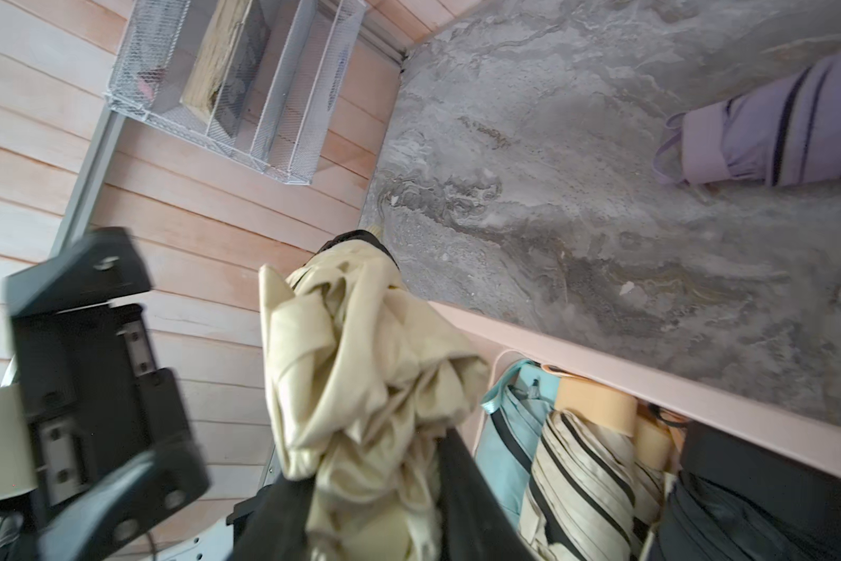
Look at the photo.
<question>Tell me the horizontal and vertical moves to align the end effector with the lilac umbrella at (800, 141). (in centimeters) Answer in a sentence.</question>
<answer>Pointing the fingers straight at the lilac umbrella at (800, 141) calls for a shift of 24.6 centimetres to the right and 4.3 centimetres up.</answer>
<question>How far does the arm still need to advance before the fingertips are even with the lilac umbrella at (800, 141), in centimeters? Answer in a sentence.</question>
<answer>The forward distance from the fingertips along the gripper's axis to the lilac umbrella at (800, 141) is 15.1 centimetres.</answer>
